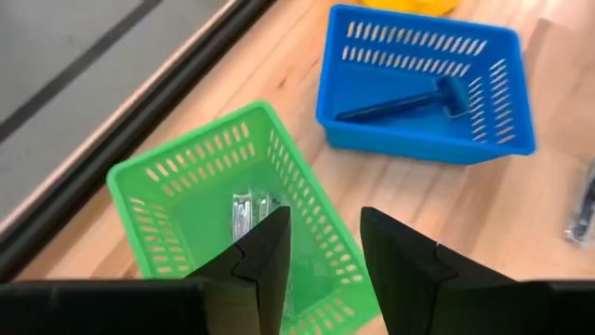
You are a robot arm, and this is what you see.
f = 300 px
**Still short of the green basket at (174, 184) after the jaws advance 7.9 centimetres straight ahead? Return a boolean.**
true

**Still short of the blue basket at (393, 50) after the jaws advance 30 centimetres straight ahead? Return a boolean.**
false

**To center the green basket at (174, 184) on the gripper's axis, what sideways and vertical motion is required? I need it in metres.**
It's 0.102 metres left and 0.029 metres down in the gripper's frame.

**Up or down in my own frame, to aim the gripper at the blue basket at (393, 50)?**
In the tool frame, pointing straight at the blue basket at (393, 50) requires the gripper to move up.

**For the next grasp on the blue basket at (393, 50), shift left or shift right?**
Easy: right.

